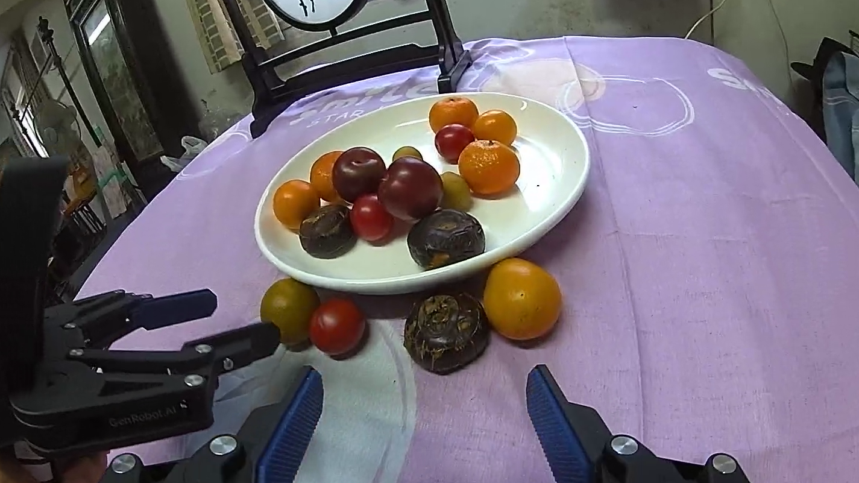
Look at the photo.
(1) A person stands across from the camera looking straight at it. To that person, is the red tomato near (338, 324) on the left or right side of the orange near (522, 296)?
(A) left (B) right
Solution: B
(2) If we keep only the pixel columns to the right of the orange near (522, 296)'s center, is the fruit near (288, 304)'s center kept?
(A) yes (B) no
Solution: B
